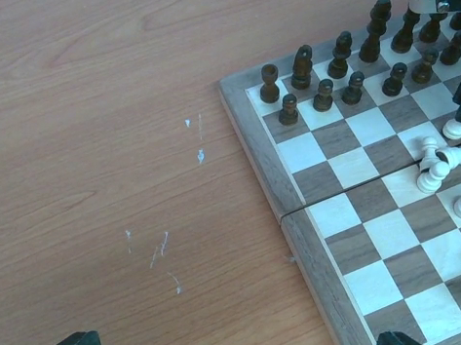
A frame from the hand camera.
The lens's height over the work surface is 293 mm.
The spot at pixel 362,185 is 26 mm above the work surface.
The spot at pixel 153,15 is 0 mm above the work surface.
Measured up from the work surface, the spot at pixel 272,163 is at 25 mm.
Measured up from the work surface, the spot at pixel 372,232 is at 26 mm.
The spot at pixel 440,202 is 26 mm above the work surface.
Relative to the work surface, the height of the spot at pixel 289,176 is 25 mm.
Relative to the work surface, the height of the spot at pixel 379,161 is 26 mm.
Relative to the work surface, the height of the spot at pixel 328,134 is 25 mm.
